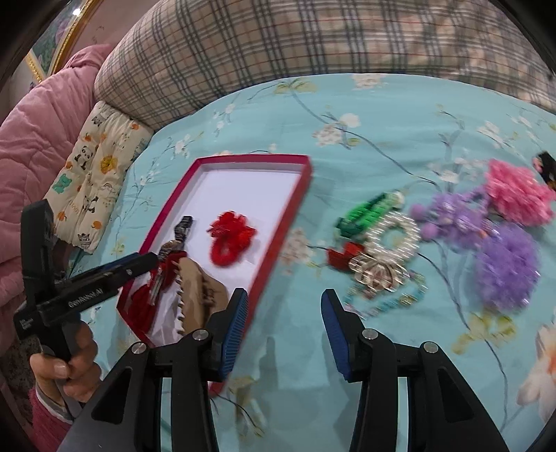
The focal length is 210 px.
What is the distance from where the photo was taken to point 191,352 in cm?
6.6

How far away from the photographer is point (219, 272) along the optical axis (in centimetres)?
23.8

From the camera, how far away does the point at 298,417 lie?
0.133 metres

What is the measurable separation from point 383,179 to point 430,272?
0.403ft

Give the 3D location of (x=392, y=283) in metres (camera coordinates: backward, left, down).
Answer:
(-0.165, -0.095, 0.039)

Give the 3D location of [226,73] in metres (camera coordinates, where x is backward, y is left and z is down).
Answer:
(-0.349, 0.118, -0.353)

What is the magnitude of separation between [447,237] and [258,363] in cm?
21.1

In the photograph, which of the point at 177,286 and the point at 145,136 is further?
the point at 145,136

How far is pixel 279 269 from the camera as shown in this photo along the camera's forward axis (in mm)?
218

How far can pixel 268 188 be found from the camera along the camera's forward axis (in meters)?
0.275

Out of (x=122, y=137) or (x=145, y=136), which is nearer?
(x=122, y=137)

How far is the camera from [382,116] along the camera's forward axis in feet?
0.813

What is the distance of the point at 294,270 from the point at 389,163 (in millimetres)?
171

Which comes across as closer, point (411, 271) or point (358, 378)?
point (358, 378)

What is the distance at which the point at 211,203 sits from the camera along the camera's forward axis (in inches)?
11.80

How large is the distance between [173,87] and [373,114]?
1.483 feet

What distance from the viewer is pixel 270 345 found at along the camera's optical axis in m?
0.182

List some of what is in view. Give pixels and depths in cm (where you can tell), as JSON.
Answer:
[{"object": "gold clip", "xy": [376, 273], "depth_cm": 17.3}, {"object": "pink quilted coat", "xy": [35, 138]}, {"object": "pink flower", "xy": [514, 194]}, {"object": "cartoon-print cushion", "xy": [93, 177]}, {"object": "tray", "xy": [295, 205], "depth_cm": 23.6}, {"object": "pearl bracelet", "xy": [392, 233]}]
